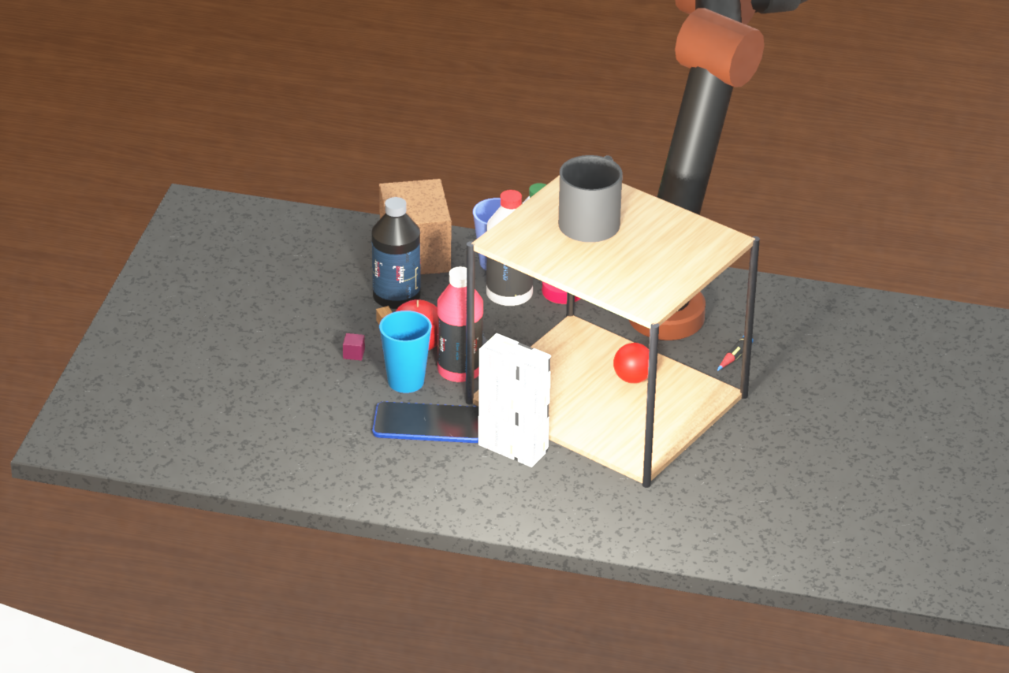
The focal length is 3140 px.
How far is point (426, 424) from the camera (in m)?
4.309
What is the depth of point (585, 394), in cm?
436.6
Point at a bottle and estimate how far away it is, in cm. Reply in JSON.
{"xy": [456, 328], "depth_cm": 434.2}
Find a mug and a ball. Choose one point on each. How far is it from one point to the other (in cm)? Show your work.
Mug: pixel (590, 198), depth ≈ 416.1 cm
Ball: pixel (631, 362), depth ≈ 434.9 cm
Difference in the image plane ≈ 22.9 cm
Depth difference = 434.9 - 416.1 = 18.8 cm
Total distance = √(difference in the image plane² + depth difference²) = √(22.9² + 18.8²) = 29.6 cm
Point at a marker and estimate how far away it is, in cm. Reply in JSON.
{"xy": [733, 353], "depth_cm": 443.3}
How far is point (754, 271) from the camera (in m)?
4.243
